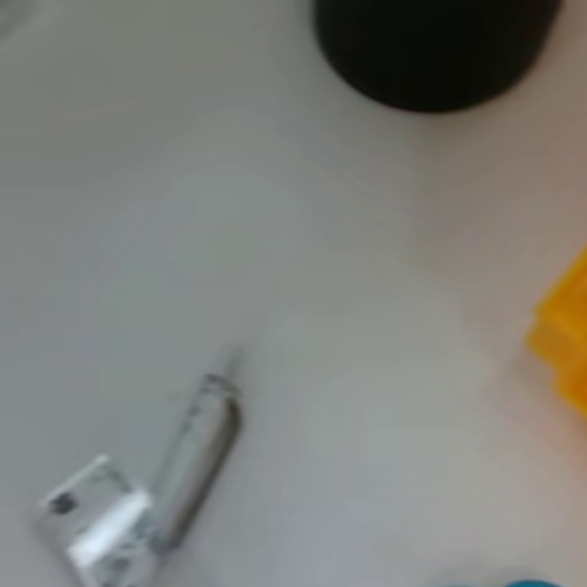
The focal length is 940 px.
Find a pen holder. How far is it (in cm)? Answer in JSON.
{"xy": [433, 39], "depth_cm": 27.2}
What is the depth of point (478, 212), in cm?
29.3
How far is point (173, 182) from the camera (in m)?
0.296
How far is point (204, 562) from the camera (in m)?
0.260
